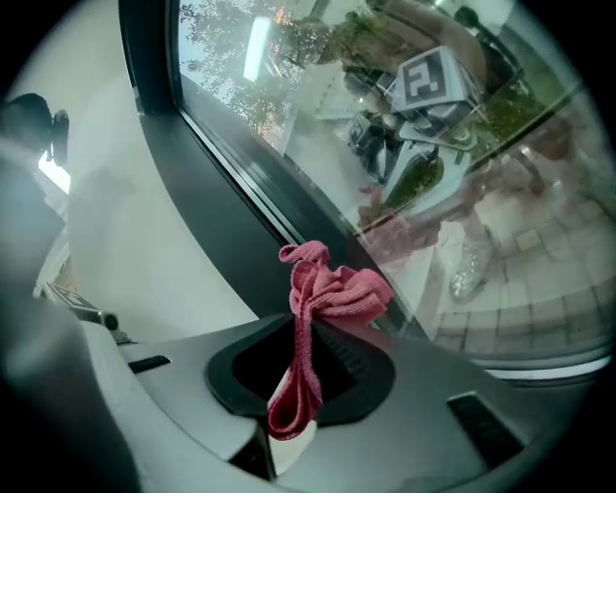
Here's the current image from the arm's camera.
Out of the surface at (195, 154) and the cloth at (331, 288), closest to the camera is the cloth at (331, 288).
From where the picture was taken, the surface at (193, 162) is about 0.195 m away.
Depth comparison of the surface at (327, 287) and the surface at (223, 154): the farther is the surface at (223, 154).
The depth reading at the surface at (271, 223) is 0.219 m.
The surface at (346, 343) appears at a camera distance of 0.069 m.
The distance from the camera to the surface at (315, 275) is 0.111 m.
